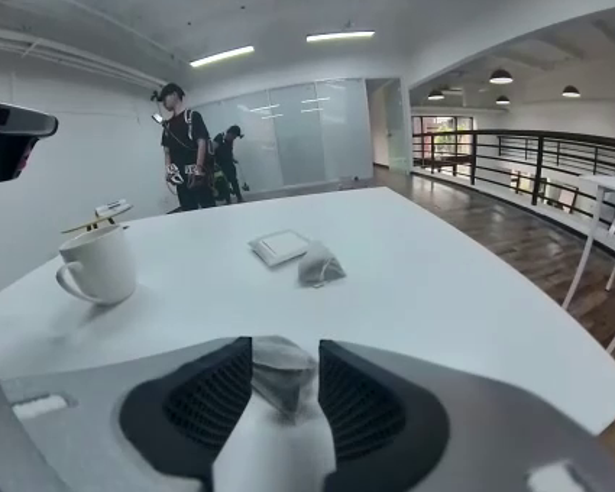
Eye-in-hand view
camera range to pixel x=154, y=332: 0.18 m.
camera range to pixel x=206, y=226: 0.44 m.
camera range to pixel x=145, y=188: 3.19 m.
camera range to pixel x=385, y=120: 4.94 m.
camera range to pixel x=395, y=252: 0.26 m.
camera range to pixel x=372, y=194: 0.50 m.
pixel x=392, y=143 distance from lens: 4.90 m.
